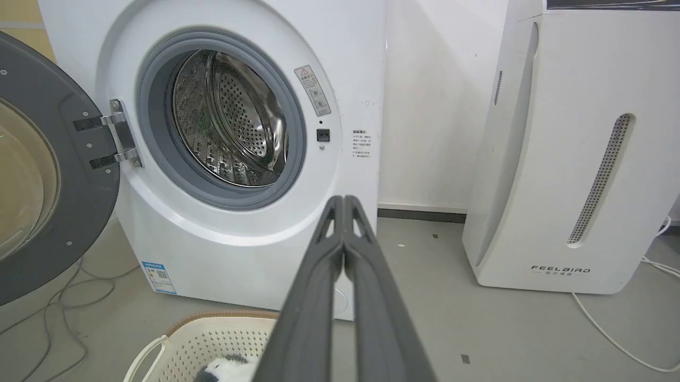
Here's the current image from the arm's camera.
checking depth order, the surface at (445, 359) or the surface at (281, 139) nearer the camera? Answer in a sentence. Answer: In the depth comparison of the surface at (445, 359) and the surface at (281, 139), the closer one is the surface at (445, 359).
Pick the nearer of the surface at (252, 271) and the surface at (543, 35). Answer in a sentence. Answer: Checking the surface at (252, 271) against the surface at (543, 35), the one with less depth is the surface at (543, 35).
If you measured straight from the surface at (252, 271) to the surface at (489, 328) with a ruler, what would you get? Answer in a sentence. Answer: The distance of the surface at (252, 271) from the surface at (489, 328) is about 0.587 meters.
